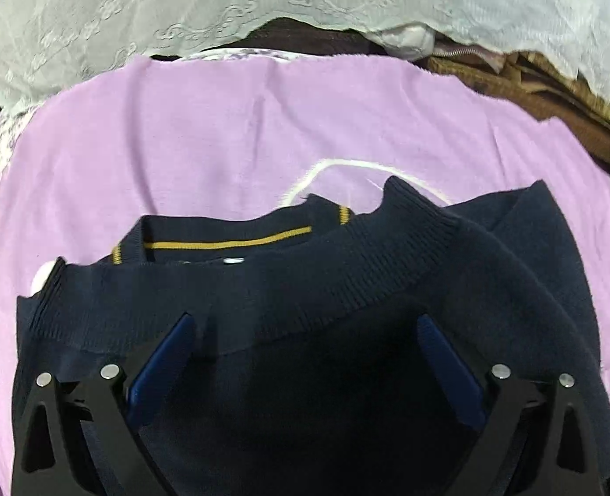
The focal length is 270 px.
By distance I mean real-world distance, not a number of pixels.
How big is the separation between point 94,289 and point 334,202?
172 mm

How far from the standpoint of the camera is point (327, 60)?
253mm

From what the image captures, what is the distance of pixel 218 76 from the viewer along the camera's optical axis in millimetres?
244

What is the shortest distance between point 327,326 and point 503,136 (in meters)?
0.248

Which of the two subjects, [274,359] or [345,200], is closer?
[274,359]

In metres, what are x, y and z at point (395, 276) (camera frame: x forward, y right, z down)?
(0.131, 0.045, 0.015)

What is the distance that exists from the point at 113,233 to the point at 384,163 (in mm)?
220

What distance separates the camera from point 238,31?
1.062 feet

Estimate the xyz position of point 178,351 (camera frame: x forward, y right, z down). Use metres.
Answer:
(0.093, -0.050, 0.041)

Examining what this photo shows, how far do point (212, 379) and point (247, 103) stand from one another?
0.751 ft

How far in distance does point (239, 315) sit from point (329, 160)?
0.458ft

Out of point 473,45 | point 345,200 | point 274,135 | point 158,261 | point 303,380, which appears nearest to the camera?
point 303,380

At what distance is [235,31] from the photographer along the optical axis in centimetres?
32.4

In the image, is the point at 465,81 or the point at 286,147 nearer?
the point at 286,147

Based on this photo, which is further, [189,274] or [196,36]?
[196,36]

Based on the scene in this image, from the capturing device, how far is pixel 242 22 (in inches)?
12.25

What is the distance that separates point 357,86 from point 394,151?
0.282 ft

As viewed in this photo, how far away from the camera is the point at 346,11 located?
0.294 metres

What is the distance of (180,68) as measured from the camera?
0.250m

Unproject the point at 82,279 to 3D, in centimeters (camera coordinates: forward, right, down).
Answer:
(12.6, -13.9, 2.1)

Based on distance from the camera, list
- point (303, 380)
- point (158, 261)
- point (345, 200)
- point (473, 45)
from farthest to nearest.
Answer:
point (473, 45) → point (345, 200) → point (158, 261) → point (303, 380)

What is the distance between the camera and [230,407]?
0.111m

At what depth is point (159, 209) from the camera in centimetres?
17.7
